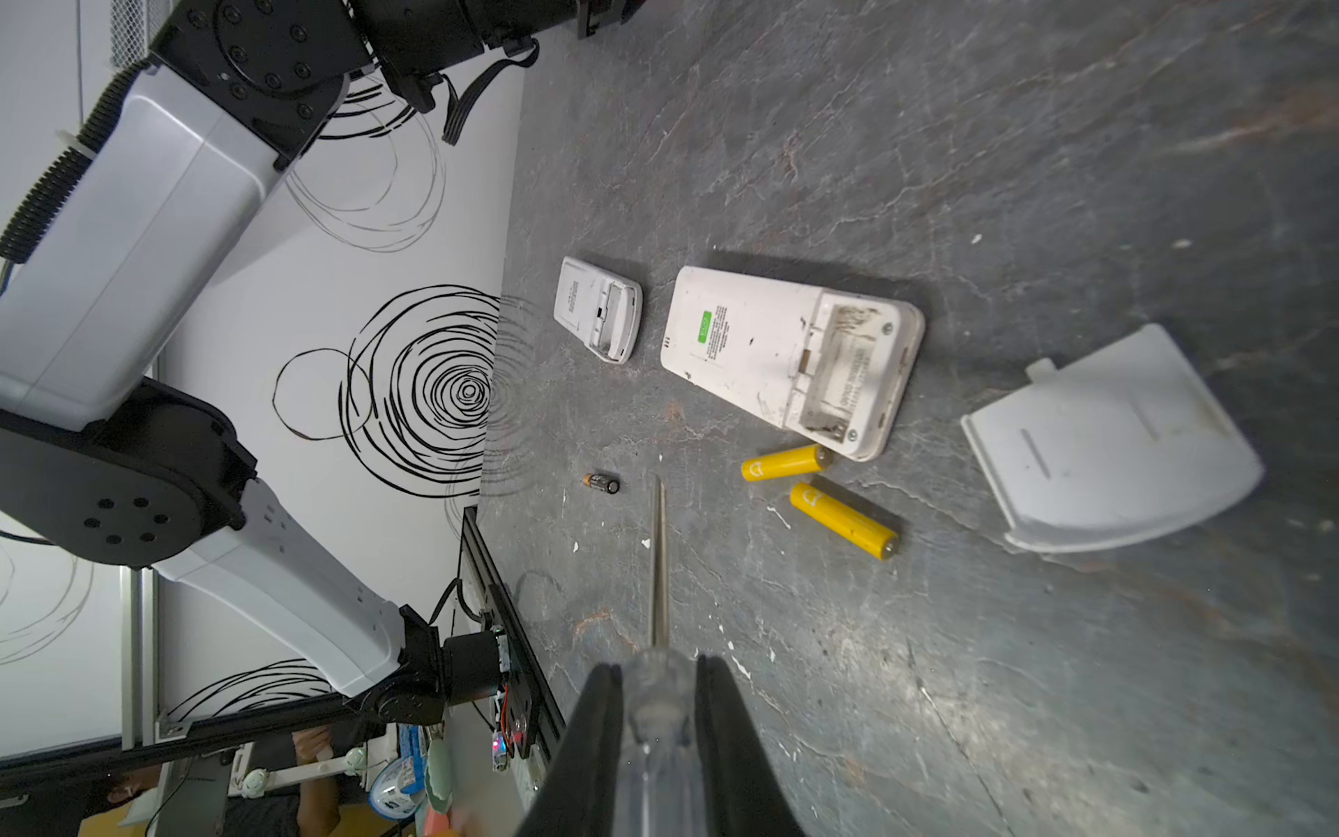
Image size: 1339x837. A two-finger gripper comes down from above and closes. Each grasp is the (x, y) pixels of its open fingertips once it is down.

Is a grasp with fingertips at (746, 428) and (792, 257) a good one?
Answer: Yes

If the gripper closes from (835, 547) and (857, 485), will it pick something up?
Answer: Yes

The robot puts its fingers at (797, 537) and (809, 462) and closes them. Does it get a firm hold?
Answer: No

